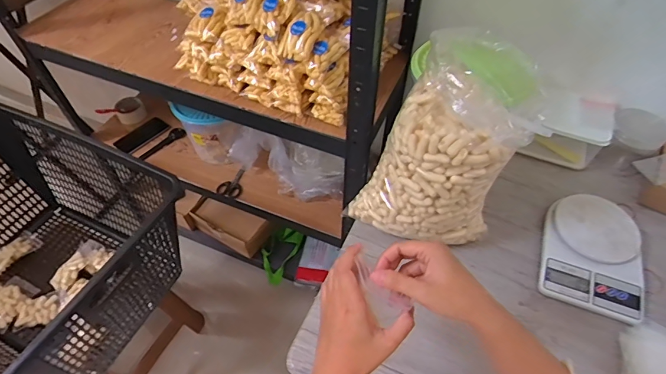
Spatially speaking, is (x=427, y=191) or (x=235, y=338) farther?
(x=235, y=338)

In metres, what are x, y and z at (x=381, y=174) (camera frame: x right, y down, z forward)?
(0.079, -0.021, 0.643)

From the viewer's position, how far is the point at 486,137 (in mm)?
490

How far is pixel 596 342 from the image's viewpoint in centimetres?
60.5

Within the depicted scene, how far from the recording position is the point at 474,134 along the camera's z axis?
50.7 cm

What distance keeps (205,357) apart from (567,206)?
1.220 m

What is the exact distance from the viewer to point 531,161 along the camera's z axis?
0.840 meters

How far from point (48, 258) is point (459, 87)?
1058mm

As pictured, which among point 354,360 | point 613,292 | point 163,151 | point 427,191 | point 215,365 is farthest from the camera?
point 215,365

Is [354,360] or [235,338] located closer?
[354,360]

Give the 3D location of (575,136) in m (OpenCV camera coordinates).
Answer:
(0.459, -0.095, 0.748)

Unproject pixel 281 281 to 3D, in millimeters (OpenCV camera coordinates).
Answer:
(-186, 339, 1414)

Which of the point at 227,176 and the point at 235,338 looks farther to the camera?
the point at 235,338

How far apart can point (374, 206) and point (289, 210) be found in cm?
46.7

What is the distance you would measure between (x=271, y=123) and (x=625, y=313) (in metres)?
0.686

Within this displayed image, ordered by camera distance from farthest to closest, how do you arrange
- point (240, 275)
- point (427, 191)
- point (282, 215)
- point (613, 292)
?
point (240, 275) > point (282, 215) > point (613, 292) > point (427, 191)

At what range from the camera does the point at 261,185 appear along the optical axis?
3.743 feet

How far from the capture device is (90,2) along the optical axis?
1020mm

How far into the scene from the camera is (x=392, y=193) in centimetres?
62.0

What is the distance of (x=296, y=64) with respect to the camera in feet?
2.356

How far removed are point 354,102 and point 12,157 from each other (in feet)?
2.961

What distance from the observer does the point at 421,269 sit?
1.347ft

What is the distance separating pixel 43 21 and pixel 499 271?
3.890 ft
